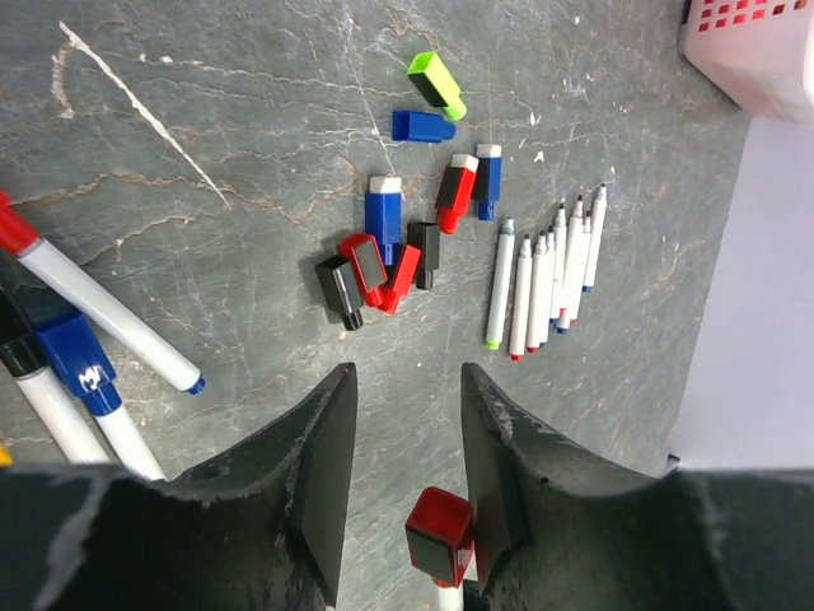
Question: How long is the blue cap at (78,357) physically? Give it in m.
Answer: Maybe 0.034 meters.

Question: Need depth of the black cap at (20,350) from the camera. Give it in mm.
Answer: Looks like 138 millimeters.

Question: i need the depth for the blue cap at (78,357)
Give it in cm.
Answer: About 14.7 centimeters from the camera.

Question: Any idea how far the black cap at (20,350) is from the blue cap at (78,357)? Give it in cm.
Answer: Roughly 1.4 centimeters.

